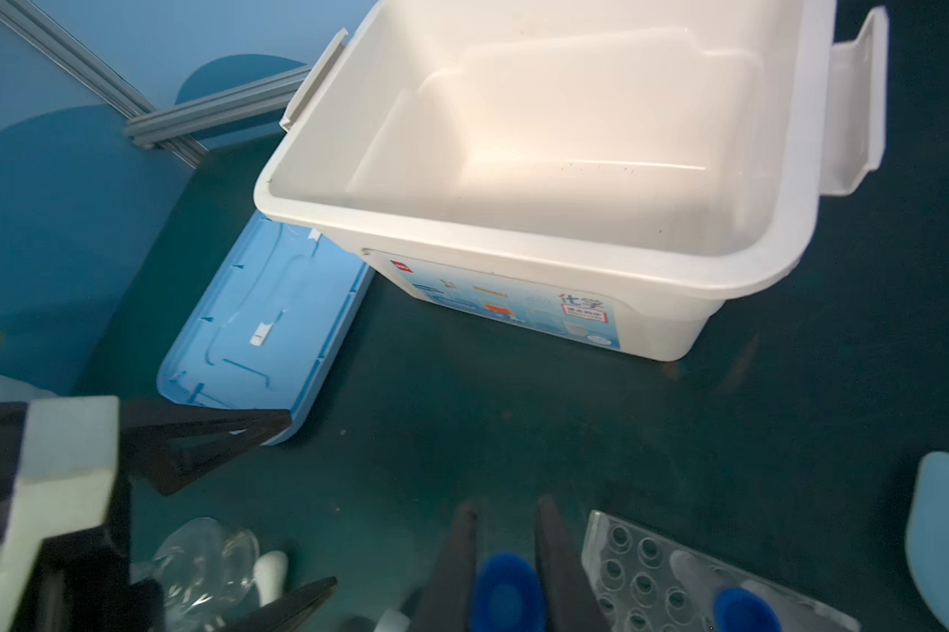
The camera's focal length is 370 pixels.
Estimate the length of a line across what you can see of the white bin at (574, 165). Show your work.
Physical size: about 34.3 cm
Edge pixels: (258, 180), (860, 180)
Apparent size = 860 - 258 = 602 px
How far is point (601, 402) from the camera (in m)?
0.299
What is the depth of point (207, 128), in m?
0.651
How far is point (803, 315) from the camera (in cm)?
27.8
